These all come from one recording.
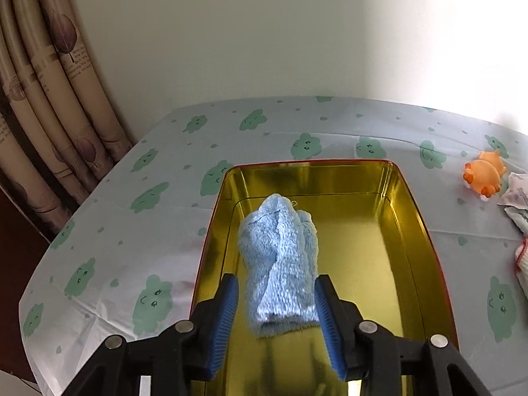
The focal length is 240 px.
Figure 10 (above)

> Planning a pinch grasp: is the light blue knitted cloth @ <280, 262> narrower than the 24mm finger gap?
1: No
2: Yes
1
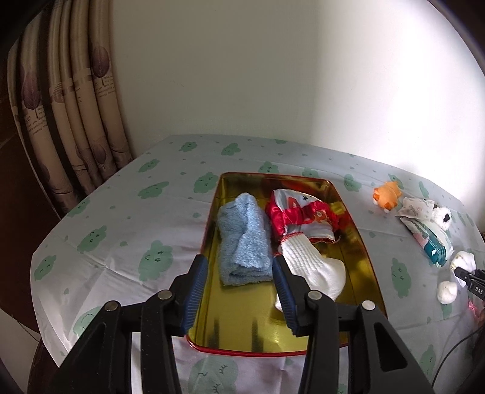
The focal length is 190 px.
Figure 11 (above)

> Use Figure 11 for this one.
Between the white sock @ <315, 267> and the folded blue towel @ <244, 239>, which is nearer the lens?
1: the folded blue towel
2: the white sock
2
